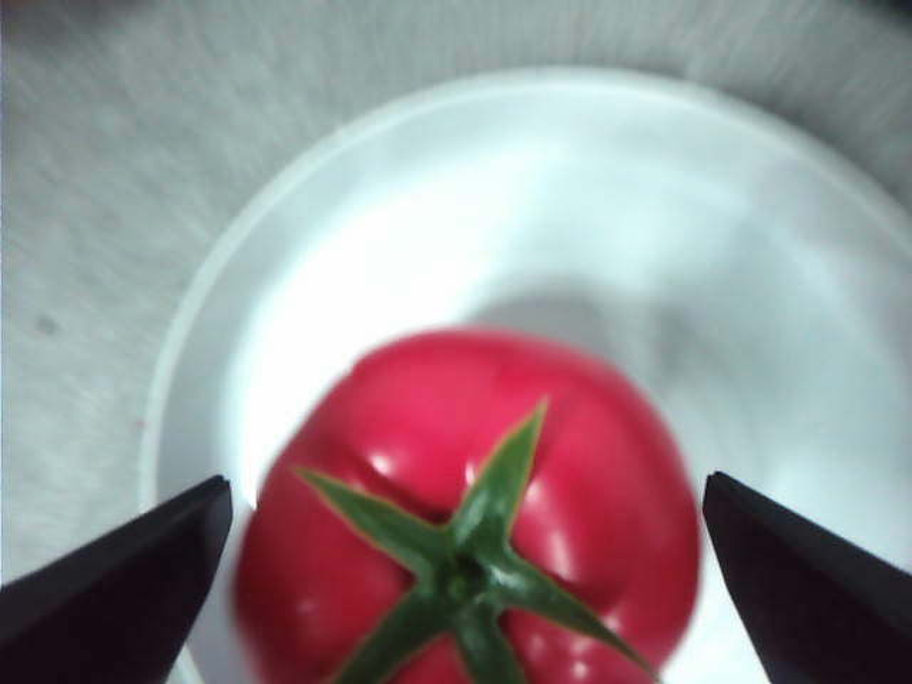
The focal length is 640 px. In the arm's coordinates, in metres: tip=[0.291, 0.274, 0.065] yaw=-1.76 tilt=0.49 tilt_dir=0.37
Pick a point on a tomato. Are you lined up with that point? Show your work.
Tomato: at (466, 480)
Spot straight below the gripper: (472, 494)
Offset right in the image ≈ 0.005 m
Offset up in the image ≈ 0.006 m
Image right, in the arm's axes = (cos(yaw), sin(yaw)) = (cos(-1.76), sin(-1.76)) = (-0.188, -0.982)
Image up, in the arm's axes = (-sin(yaw), cos(yaw)) = (0.982, -0.188)
Move = offset right × image right + offset up × image up = 0.005 × (-0.188, -0.982) + 0.006 × (0.982, -0.188) = (0.005, -0.006) m
New position = tip + move = (0.291, 0.274) + (0.005, -0.006) = (0.296, 0.268) m
Distance to move = √(0.005² + (-0.006)²) = 0.008 m
Lined up (within 0.02 m)? 0.008 < 0.02, so yes
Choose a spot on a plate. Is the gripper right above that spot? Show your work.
Plate: at (429, 228)
Spot straight below the gripper: (472, 494)
Offset right in the image ≈ -0.019 m
Offset up in the image ≈ 0.057 m
Image right, in the arm's axes = (cos(yaw), sin(yaw)) = (cos(-1.76), sin(-1.76)) = (-0.188, -0.982)
Image up, in the arm's axes = (-sin(yaw), cos(yaw)) = (0.982, -0.188)
Move = offset right × image right + offset up × image up = -0.019 × (-0.188, -0.982) + 0.057 × (0.982, -0.188) = (0.060, 0.008) m
New position = tip + move = (0.291, 0.274) + (0.060, 0.008) = (0.351, 0.282) m
Distance to move = √(0.060² + 0.008²) = 0.061 m
Lined up (within 0.02 m)? 0.061 ≥ 0.02, so no
